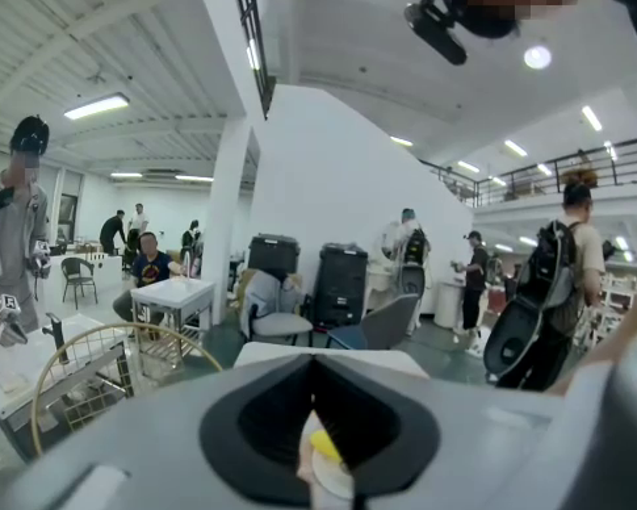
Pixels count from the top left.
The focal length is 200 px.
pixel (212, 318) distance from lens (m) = 1.92
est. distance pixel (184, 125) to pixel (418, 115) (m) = 6.75
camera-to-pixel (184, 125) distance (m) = 2.11
